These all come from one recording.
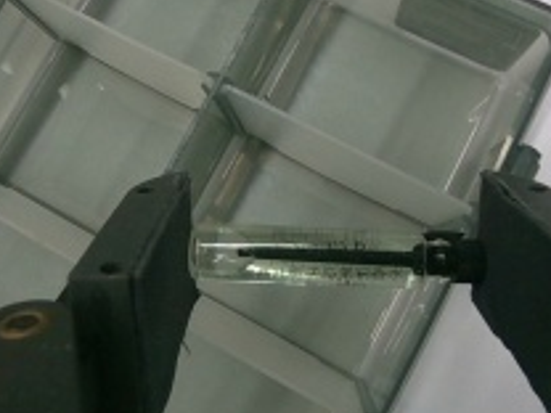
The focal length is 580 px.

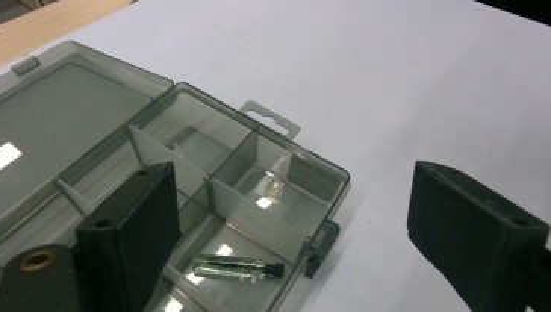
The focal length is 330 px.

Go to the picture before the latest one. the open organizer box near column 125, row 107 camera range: 16.9 cm.
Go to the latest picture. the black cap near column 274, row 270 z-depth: 18.3 cm.
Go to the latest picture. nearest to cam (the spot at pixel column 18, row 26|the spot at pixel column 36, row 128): The spot at pixel column 36, row 128.
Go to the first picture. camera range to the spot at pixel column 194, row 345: 16.1 cm.
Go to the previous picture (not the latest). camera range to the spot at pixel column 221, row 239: 9.2 cm.
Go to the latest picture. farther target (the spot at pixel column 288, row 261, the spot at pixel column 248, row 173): The spot at pixel column 248, row 173.
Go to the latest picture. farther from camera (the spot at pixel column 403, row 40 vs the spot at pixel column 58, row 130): The spot at pixel column 403, row 40.
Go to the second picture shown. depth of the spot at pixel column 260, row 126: 20.2 cm.
